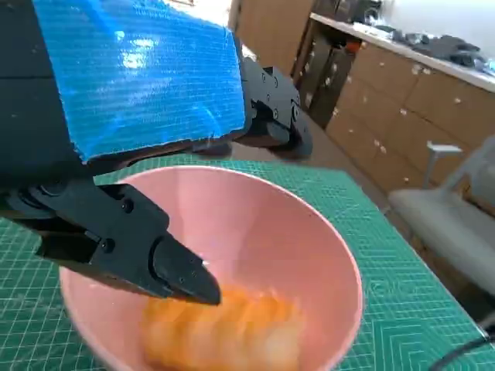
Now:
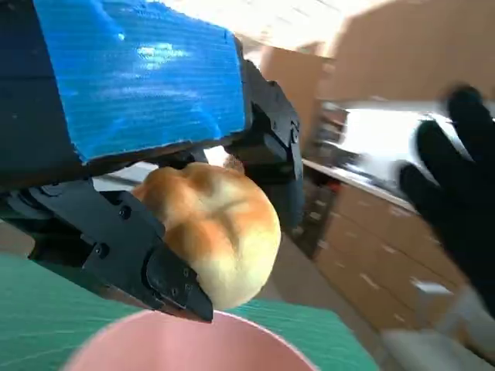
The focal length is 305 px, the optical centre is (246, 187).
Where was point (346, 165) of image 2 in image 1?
[367, 19]
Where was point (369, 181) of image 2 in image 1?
[390, 36]
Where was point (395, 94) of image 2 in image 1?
out of view
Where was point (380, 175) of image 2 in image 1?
[406, 28]
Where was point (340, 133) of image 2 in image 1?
out of view
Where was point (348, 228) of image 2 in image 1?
[363, 93]
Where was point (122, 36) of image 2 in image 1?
on the gripper
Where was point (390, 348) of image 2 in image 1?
[394, 205]
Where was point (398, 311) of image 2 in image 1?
[406, 172]
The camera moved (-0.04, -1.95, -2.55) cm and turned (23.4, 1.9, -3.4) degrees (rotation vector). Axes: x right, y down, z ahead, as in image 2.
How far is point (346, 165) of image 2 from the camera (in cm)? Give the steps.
Match in image 1: (367, 19)
Lens distortion: small
With the camera's turn undone = (367, 19) rotated by (-23.4, -1.9, 3.4) degrees = (347, 165)
Disparity in x = 347 - 346 = 1 px, too small to triangulate
Depth: about 287.3 cm
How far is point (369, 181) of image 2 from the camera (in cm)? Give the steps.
Match in image 1: (390, 36)
Lens distortion: small
With the camera's turn undone = (390, 36) rotated by (-23.4, -1.9, 3.4) degrees = (369, 180)
Disparity in y = 180 - 181 = -1 px, too small to triangulate
Depth: about 237.5 cm
